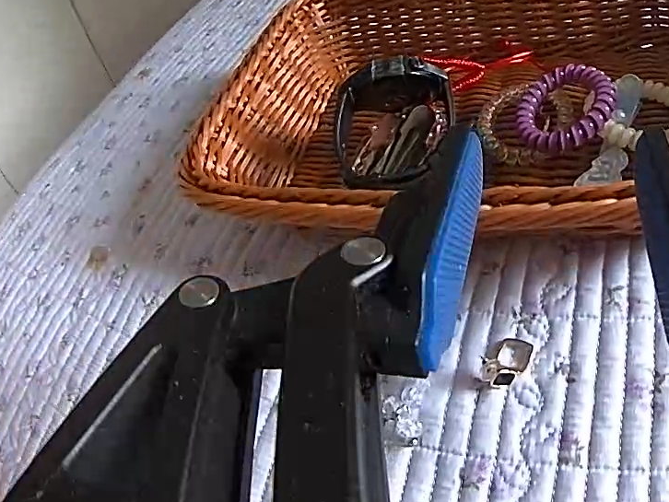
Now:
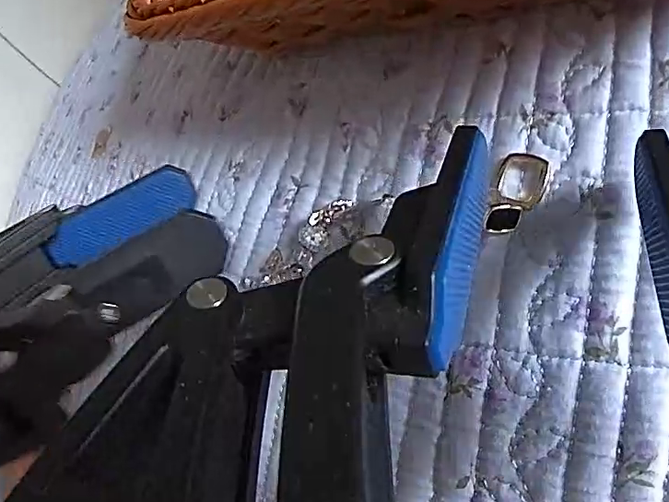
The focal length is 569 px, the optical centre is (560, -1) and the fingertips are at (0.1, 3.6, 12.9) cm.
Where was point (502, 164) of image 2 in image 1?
[500, 344]
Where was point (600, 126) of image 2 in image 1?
[567, 326]
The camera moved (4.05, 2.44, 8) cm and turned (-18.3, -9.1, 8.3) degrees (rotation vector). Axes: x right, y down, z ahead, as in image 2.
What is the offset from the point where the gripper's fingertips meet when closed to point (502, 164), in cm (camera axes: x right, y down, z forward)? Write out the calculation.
Match in image 1: (500, 344)
Lens distortion: large, but it mostly cancels out here
With the camera's turn undone = (500, 344) rotated by (18.3, 9.1, -8.3) degrees = (625, 128)
Parallax in x = 625 − 502 = 123 px
Pixels from centre = 625 − 560 = 65 px
Depth = (focal length × move right − pixels from centre × move ahead) ÷ parallax = (569 × 4.05 − 65 × 8) ÷ 123 = (2304.45 − 520) ÷ 123 = 1784.45 ÷ 123 = 14.5 cm
Right of the camera ≈ -1.5 cm
Down from the camera ≈ 4.4 cm
Offset = (right, down, depth) − fingertips = (-1.5, 4.4, 14.5) − (0.1, 3.6, 12.9) = (-1.6, 0.8, 1.6) cm
If I closed now, would that point be between the fingertips? maybe
